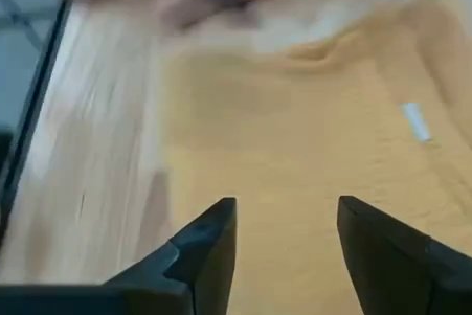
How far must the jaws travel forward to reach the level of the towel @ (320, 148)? approximately 11cm
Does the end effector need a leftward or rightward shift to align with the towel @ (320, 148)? right
